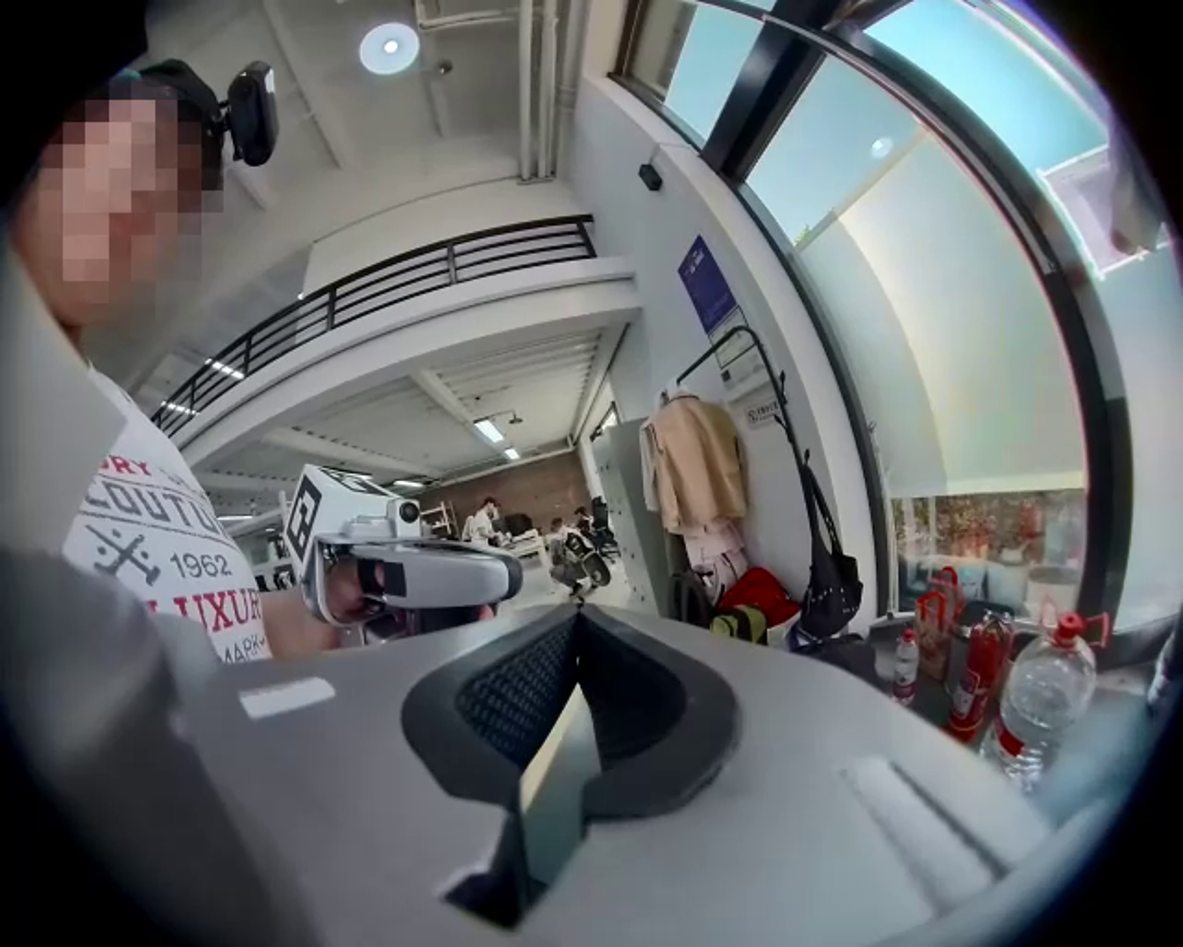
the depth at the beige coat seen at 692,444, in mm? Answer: 1475 millimeters
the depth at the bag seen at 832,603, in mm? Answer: 686 millimeters
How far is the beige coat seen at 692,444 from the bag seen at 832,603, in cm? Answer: 100.0 centimeters
